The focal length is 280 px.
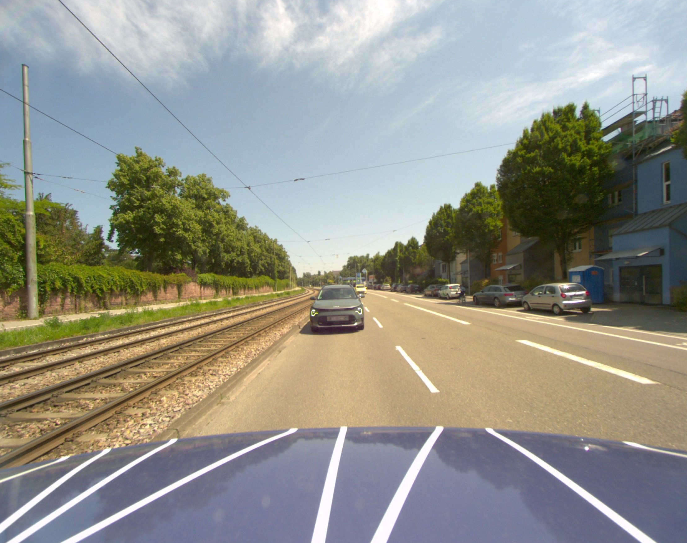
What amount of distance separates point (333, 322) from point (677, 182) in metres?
19.1

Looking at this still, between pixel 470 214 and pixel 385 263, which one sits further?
pixel 385 263

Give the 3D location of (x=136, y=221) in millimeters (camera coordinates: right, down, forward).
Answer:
(-19659, -4669, 27272)

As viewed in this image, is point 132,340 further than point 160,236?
No

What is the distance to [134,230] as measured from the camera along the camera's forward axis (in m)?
28.9

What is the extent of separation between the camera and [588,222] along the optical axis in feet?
69.6

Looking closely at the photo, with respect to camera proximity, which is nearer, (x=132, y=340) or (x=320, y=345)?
(x=320, y=345)

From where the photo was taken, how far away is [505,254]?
32.5 metres

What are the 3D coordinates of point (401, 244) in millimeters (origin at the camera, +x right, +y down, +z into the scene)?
(14521, -6582, 71233)

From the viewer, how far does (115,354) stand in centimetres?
730

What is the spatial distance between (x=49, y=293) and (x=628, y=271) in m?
30.9

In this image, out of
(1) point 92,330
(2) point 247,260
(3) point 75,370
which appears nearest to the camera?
(3) point 75,370

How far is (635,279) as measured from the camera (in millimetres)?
15190

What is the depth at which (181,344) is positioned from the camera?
865 cm

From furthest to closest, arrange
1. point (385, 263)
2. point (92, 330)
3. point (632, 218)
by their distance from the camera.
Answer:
1. point (385, 263)
2. point (632, 218)
3. point (92, 330)

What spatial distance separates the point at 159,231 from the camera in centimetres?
2686

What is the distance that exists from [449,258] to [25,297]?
40579mm

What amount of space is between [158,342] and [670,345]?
14.6 m

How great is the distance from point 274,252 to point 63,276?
213ft

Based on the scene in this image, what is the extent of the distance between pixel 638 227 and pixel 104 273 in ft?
101

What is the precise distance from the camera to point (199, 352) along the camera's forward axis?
25.5 feet

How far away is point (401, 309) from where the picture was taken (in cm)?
1697

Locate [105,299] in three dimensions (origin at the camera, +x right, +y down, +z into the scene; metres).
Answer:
(-14.88, 1.82, 17.68)
